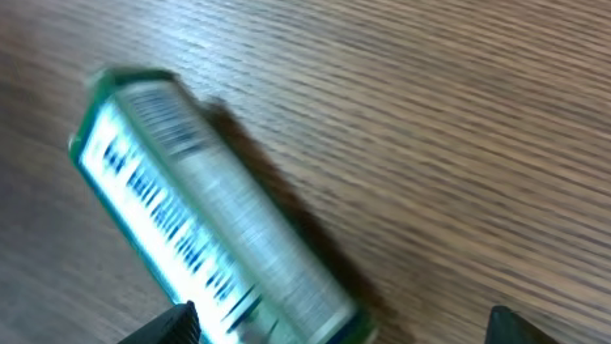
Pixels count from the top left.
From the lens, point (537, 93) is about 11.6 cm away.
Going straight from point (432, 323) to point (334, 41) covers 9.1 cm.
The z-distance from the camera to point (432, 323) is 11.8 cm.
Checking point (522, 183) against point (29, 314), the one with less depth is point (522, 183).
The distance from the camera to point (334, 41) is 13.5 cm.
